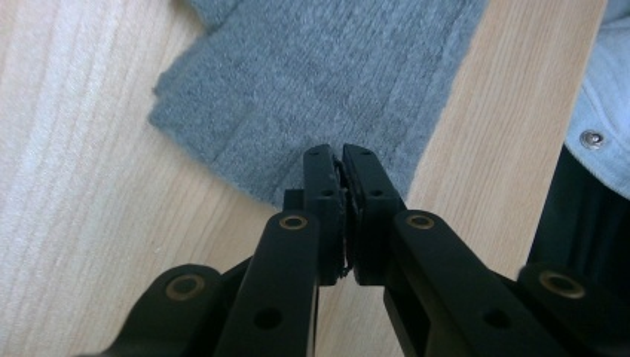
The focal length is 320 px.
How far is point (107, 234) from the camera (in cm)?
10.7
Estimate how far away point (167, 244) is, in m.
0.11
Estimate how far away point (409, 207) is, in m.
0.13
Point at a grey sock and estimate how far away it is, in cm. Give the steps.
Pixel: (311, 73)
Edges: (158, 102), (445, 102)
Size in the image = 445 - 158 = 287 px
Actual size ≈ 11.1 cm
Depth = focal length × actual size / size in the image = 320 × 11.1 / 287 = 12.4 cm
